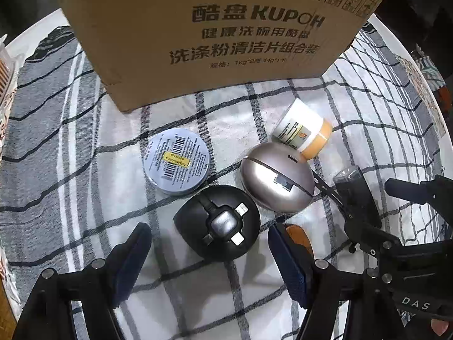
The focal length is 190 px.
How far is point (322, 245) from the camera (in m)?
0.147
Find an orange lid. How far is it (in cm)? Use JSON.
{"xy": [319, 140], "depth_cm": 12.9}
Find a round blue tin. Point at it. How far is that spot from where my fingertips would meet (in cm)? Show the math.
Where the fingertips would meet: pixel (209, 226), depth ≈ 13.1 cm
Round blue tin: pixel (176, 162), depth ≈ 13.6 cm
Forward = object depth - fingertip depth = 13.6 - 13.1 = 0.5 cm
Right of the fingertips ≈ -2.3 cm
Down from the fingertips ≈ -4.5 cm
Total distance = sqrt(forward^2 + right^2 + down^2) = sqrt(0.5^2 + (-2.3)^2 + (-4.5)^2) = 5.1 cm
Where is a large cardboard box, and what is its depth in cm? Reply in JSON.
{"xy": [212, 26], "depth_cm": 9.2}
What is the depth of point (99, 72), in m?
0.099
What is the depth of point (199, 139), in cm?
14.1
